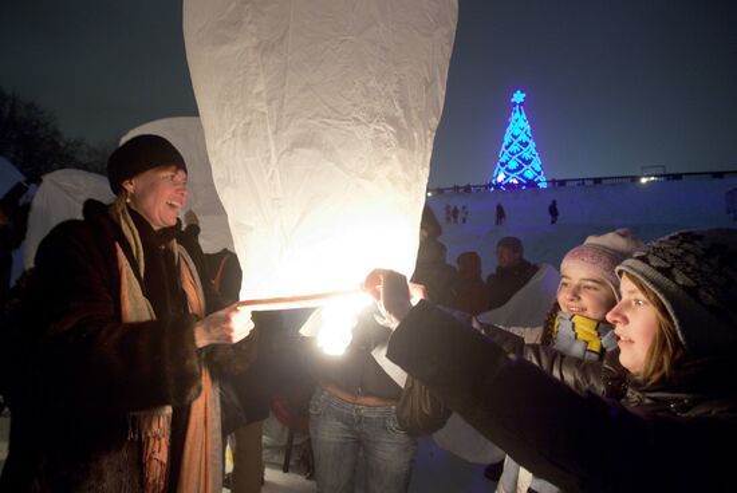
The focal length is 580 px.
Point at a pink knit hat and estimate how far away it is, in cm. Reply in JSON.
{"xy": [603, 255], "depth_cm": 194.5}
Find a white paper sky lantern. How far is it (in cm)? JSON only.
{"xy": [196, 177], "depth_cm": 283.0}
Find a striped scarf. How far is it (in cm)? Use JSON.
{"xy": [582, 336], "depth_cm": 189.9}
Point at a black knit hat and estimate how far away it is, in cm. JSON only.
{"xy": [141, 158], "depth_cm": 162.5}
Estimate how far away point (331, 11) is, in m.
1.169
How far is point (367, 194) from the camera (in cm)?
119.8
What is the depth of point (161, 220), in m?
1.658
